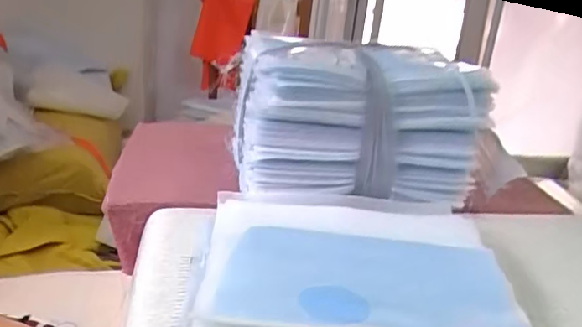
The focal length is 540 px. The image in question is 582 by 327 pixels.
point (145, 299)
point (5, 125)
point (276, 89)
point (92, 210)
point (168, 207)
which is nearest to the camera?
point (145, 299)

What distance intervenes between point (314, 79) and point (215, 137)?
0.221m

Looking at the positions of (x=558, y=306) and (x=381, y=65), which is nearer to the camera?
(x=558, y=306)

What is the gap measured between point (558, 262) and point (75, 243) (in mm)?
1356

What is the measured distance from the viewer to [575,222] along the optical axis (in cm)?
59.6

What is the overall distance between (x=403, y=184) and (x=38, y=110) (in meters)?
1.561

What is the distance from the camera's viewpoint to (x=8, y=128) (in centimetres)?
152.8

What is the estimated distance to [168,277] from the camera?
17.25 inches

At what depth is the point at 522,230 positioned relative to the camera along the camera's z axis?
1.808ft

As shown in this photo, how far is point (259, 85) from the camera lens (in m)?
0.547

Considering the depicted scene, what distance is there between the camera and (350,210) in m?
0.502

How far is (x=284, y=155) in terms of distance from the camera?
52.4cm

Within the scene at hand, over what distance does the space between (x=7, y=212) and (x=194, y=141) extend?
1063 millimetres

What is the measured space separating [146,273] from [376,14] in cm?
150.6

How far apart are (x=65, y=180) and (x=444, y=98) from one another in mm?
1394

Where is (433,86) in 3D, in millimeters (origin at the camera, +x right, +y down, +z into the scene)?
(138, -75, 528)

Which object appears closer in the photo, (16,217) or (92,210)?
(16,217)

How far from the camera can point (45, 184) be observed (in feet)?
5.295

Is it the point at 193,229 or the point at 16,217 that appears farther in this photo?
the point at 16,217

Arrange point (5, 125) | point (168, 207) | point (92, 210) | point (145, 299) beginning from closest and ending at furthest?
point (145, 299)
point (168, 207)
point (5, 125)
point (92, 210)

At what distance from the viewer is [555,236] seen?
55.4 cm

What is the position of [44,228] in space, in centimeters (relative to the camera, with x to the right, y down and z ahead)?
(-69.5, 18.3, 152.7)

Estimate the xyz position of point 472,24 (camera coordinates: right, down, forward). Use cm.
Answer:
(79.5, -60.8, 237.9)
